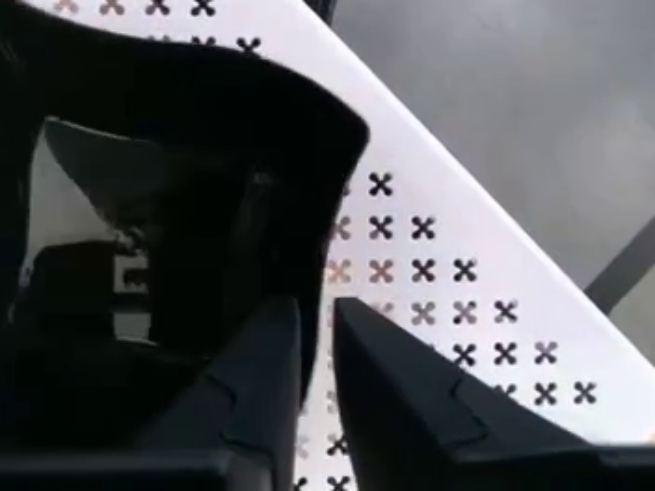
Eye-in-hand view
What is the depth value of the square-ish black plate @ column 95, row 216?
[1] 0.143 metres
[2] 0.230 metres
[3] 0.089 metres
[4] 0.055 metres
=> [1] 0.143 metres
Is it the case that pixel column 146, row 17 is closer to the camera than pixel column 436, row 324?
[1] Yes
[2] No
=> [1] Yes
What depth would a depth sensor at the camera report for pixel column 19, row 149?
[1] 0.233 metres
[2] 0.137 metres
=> [2] 0.137 metres
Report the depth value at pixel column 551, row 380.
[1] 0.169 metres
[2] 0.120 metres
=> [1] 0.169 metres
